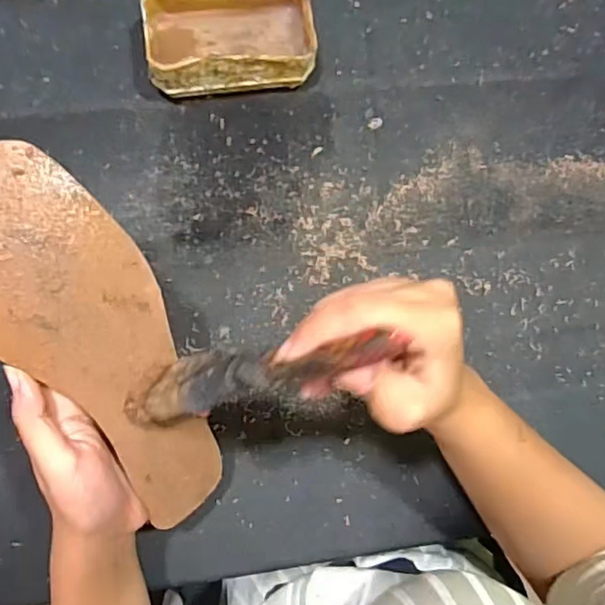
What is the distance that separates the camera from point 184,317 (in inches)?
17.83

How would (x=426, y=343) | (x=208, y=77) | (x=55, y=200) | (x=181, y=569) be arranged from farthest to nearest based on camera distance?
(x=208, y=77) → (x=181, y=569) → (x=55, y=200) → (x=426, y=343)

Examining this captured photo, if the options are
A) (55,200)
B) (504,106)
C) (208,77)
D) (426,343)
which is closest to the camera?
(426,343)

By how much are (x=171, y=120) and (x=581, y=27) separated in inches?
14.20

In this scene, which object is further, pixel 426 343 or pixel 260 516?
pixel 260 516

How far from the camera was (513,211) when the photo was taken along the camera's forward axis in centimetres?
52.0

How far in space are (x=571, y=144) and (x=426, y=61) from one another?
15.4 centimetres

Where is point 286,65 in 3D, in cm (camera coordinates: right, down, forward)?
(-1.2, -17.8, 47.1)

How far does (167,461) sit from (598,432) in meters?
0.335

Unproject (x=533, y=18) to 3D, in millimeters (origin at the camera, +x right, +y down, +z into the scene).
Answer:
(200, -243, 537)

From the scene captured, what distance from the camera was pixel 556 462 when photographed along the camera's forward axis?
34.6 cm

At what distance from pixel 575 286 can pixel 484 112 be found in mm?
170

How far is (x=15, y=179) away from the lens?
0.944ft

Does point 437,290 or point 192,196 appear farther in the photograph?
point 192,196

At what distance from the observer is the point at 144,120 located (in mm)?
493

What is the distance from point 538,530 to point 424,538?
0.099m

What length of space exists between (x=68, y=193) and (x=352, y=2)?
337 millimetres

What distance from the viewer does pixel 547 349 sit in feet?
1.557

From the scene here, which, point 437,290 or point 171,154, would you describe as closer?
point 437,290

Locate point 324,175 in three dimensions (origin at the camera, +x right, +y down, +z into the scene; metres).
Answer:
(0.019, -0.106, 0.513)

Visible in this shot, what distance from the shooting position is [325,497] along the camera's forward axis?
430 millimetres

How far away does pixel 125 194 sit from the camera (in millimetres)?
498

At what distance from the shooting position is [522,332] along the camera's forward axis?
0.475 meters
